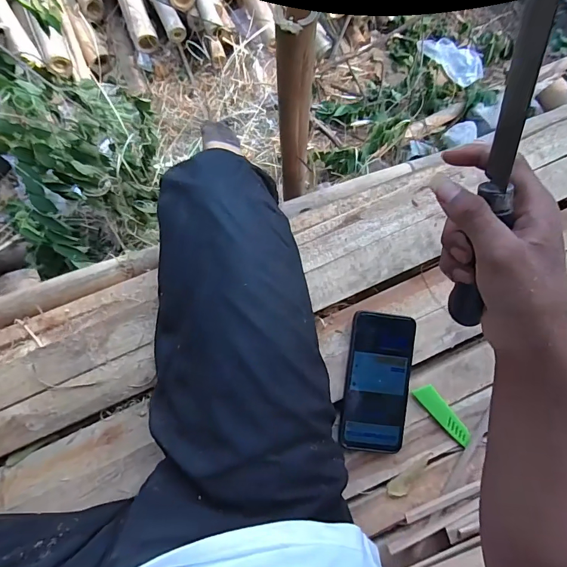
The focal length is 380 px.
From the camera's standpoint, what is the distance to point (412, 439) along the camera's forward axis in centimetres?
49.4

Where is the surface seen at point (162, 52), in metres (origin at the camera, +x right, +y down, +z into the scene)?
(-0.430, -0.821, 1.365)

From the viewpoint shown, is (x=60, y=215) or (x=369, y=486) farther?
(x=60, y=215)

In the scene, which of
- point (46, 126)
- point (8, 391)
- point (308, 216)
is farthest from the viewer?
point (46, 126)

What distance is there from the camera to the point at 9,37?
1.159 metres

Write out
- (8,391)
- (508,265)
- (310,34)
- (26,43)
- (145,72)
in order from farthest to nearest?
1. (145,72)
2. (26,43)
3. (8,391)
4. (310,34)
5. (508,265)

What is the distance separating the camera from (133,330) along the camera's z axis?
0.466 m

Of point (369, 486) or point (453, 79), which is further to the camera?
point (453, 79)

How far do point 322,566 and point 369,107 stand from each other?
1324 millimetres

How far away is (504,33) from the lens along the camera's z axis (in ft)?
4.738

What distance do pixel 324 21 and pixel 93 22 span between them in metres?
0.795

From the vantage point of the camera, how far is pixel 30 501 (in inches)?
17.79

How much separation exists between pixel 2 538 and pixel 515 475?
0.391 metres

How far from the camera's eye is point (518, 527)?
0.276 m

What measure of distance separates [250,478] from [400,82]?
1434 mm

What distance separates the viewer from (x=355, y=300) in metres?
0.511

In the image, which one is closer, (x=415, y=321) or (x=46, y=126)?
(x=415, y=321)

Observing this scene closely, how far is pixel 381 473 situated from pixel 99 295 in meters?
0.467

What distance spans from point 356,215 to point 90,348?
1.204 ft

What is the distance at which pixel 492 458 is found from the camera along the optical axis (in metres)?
0.293

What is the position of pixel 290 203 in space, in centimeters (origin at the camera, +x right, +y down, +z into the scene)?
(1.2, -13.4, 64.1)

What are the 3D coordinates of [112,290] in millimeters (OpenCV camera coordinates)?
(-257, 10, 575)

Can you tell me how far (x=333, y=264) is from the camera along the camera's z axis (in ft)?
1.598
